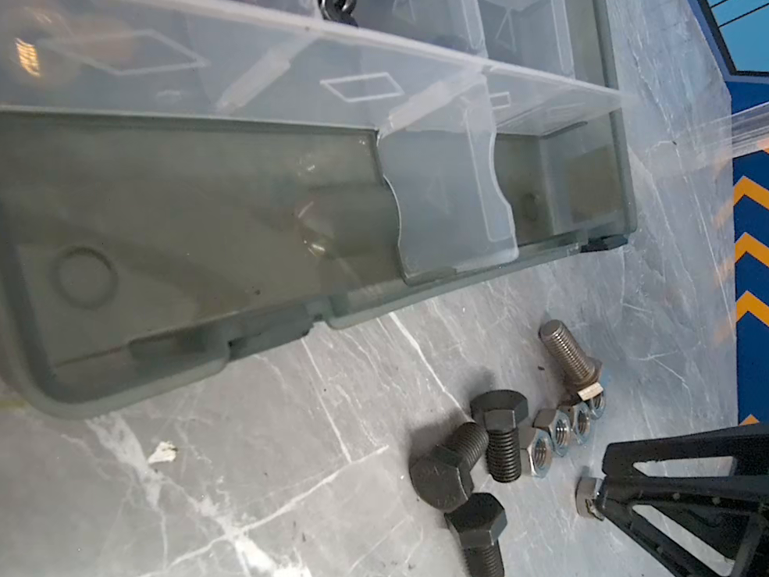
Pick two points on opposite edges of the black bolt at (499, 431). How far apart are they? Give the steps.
True size ≈ 4.3 cm
Opposite edges: (499, 390), (499, 482)
Size in the image = 482 − 390 = 92 px
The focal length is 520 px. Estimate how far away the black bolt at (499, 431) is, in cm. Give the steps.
Distance = focal length × true size / size in the image = 520 × 4.3 / 92 = 24.3 cm
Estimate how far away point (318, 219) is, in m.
0.195
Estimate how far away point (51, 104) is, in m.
0.128
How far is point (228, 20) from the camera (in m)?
0.110
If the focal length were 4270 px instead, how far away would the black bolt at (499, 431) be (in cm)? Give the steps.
Distance = focal length × true size / size in the image = 4270 × 4.3 / 92 = 199.6 cm
